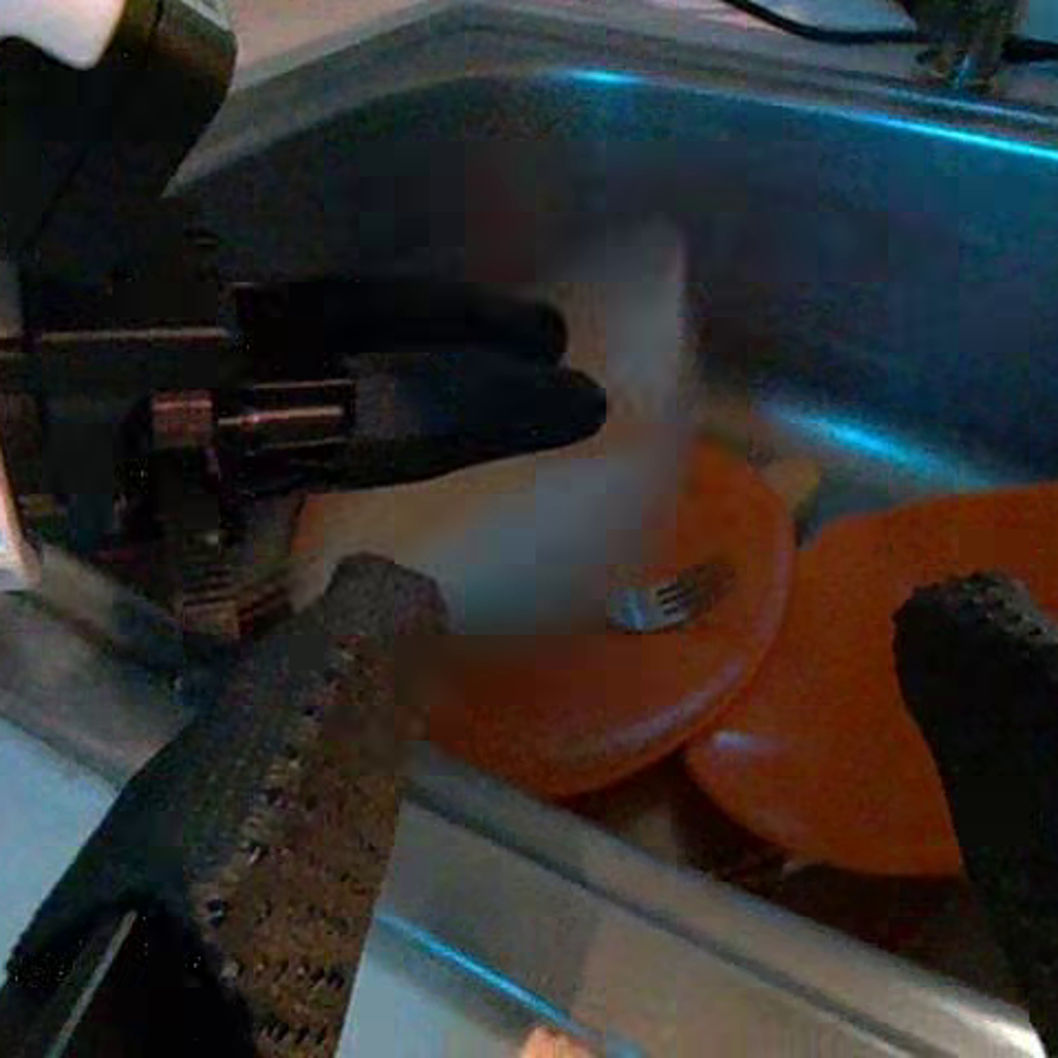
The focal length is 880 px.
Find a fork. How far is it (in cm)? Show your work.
Position in the image: (666, 605)
Edge pixels: (608, 620), (732, 581)
Span in the image = sqrt((732 - 608)^2 + (620 - 581)^2) = 130 px
True span: about 5.8 cm
Depth = focal length * true span / span in the image = 880 * 5.8 / 130 = 39.3 cm
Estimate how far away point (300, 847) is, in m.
0.064
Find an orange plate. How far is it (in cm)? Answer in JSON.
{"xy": [814, 759], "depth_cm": 32.1}
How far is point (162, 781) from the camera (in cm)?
6.3
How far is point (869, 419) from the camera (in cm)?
44.7
